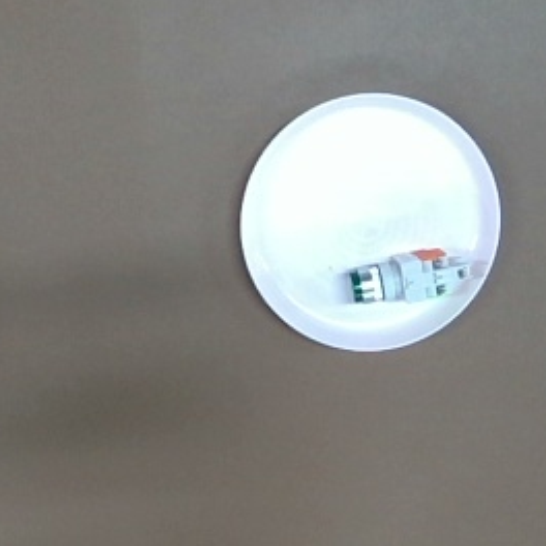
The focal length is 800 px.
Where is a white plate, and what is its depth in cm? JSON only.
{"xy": [367, 178], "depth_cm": 58.0}
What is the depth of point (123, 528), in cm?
63.8
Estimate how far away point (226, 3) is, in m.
0.56
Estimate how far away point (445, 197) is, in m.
0.58
